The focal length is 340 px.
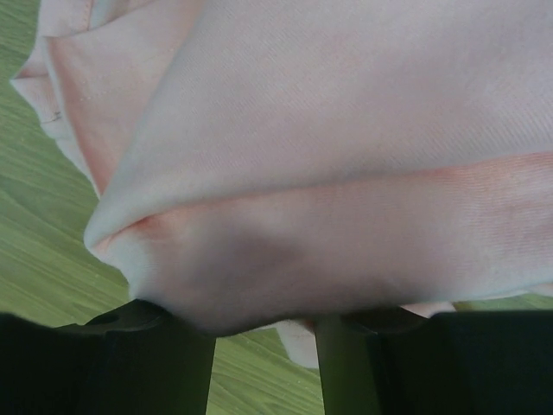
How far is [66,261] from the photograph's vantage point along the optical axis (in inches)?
8.34

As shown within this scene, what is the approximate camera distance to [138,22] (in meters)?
0.139

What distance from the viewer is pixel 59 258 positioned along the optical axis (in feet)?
0.696

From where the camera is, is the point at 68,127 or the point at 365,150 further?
the point at 68,127

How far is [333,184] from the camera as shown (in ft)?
0.284

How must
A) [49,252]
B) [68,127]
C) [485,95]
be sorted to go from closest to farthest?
[485,95]
[68,127]
[49,252]

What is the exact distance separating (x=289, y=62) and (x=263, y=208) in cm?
3.8

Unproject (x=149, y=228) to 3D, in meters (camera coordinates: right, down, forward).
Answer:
(-0.037, 0.006, 0.098)

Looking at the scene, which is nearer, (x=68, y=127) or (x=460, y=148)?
(x=460, y=148)

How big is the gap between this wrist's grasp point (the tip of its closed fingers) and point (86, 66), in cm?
11.6

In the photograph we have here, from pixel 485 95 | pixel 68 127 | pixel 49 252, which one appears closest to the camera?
pixel 485 95

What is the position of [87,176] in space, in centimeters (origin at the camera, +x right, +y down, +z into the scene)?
(-9.7, -1.6, 17.0)

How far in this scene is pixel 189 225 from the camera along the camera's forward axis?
96mm

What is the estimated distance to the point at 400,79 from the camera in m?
0.082

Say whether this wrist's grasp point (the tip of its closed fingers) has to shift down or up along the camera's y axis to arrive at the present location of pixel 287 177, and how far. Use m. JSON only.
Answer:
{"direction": "up", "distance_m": 0.028}

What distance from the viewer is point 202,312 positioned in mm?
93

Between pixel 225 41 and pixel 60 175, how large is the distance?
14.8 centimetres

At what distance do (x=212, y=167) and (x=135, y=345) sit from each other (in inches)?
1.76

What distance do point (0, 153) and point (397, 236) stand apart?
0.221 meters

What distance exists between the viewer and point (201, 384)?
0.112 metres

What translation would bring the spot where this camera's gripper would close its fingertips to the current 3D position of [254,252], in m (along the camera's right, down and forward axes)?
(-0.001, -0.008, -0.057)

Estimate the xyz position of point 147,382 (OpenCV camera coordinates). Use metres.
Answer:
(-0.027, 0.035, 0.068)

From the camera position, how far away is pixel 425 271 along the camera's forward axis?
0.085 metres

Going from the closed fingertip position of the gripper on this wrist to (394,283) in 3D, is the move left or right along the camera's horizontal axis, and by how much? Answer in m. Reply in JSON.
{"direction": "right", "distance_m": 0.036}

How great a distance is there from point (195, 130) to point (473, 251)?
3.05 inches

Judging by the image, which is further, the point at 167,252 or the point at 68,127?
the point at 68,127

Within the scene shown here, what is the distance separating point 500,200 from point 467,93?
0.027 meters
